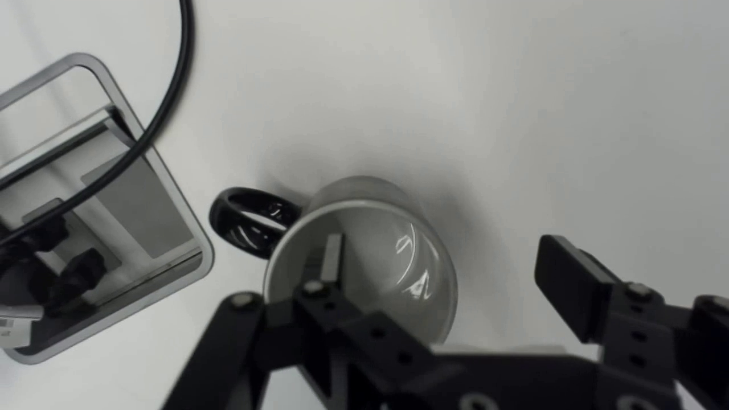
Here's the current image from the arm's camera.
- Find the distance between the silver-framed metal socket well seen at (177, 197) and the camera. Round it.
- 27 cm
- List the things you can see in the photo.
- A mug, a black gripper, a black cable, a metal-framed recess and a white surface.
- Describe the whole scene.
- The view looks down at a pale tabletop, with a light mug with a dark, shiny handle near the middle and black gripper fingers along the bottom, one of them reaching into the mug. On the left, a rounded metal frame surrounds a recess holding dark plug-like objects, and a black cable curves across it. The right side of the surface is mostly bare apart from the other part of the gripper.
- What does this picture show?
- A robot gripper is reaching over a light-coloured mug with a dark handle on a white surface, next to a metal-framed recess with a cable running over it.
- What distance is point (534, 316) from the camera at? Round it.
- 28 cm
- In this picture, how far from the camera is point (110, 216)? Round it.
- 27 cm
